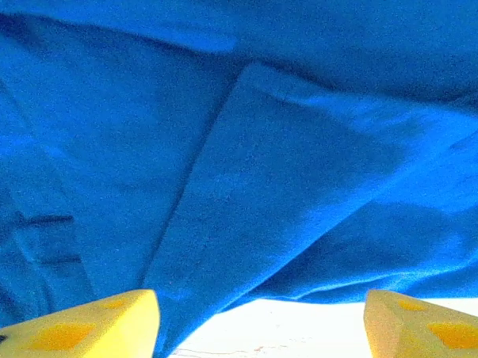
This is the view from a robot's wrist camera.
Forward gap along the gripper's pointing direction between gripper tips and the blue cloth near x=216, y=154? Give it in cm. Answer in a sentence. Moving straight along its axis, the tool tip reaches the level of the blue cloth after 5.9 cm.
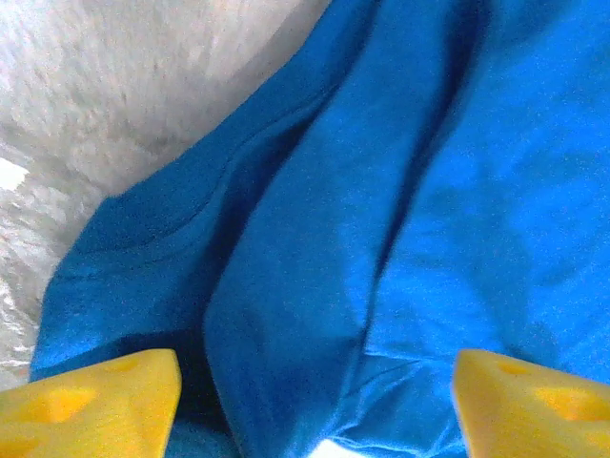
Forward gap along the gripper's pointing direction between gripper tips and the blue cloth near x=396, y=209? Give it in cm. Answer in a sentence. Moving straight along its axis, the tool tip reaches the level of the blue cloth after 6.8 cm.
